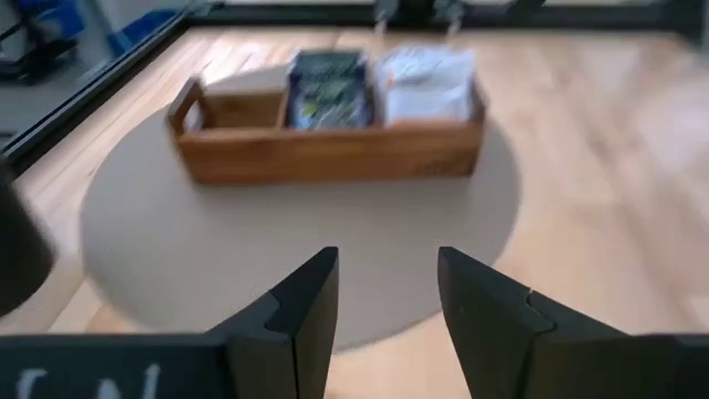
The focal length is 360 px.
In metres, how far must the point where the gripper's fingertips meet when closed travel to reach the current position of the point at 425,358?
0.116

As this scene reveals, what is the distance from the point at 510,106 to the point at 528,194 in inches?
5.28

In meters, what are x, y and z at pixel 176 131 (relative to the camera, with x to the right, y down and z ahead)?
(-0.137, -0.054, 0.270)

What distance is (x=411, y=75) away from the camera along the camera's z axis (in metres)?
0.275

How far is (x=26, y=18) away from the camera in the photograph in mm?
2149

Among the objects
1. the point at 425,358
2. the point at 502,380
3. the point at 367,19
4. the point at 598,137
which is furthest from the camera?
the point at 367,19

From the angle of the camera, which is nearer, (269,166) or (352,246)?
(352,246)

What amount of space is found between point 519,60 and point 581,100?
0.348 feet

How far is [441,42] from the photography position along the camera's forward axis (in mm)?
499

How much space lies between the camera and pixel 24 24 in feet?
7.049

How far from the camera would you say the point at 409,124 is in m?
0.280

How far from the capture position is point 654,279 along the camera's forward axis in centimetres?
23.1

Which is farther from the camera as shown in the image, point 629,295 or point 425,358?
point 629,295

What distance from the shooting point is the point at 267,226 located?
270 mm

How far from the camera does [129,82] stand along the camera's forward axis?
443mm

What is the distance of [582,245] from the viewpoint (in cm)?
25.1

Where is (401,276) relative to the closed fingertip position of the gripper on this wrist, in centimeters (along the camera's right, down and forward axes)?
(1.9, 2.9, 12.7)

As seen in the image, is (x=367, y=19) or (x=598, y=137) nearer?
(x=598, y=137)

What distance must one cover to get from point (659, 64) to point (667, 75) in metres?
0.031

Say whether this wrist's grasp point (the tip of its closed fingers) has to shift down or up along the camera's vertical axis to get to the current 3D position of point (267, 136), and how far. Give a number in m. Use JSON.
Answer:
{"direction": "up", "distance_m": 0.069}

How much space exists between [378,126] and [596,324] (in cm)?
22.8

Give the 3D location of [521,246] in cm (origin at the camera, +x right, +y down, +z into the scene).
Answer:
(11.5, 3.1, 25.2)

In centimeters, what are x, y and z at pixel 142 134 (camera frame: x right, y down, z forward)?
(-21.8, -6.9, 36.1)

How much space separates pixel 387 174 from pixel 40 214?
0.282 metres

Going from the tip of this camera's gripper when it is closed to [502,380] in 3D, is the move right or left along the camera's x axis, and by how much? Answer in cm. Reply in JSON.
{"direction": "right", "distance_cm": 1.8}

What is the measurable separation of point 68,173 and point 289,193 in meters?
0.210

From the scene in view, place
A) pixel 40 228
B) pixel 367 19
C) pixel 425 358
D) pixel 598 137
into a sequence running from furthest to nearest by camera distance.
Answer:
1. pixel 367 19
2. pixel 598 137
3. pixel 40 228
4. pixel 425 358
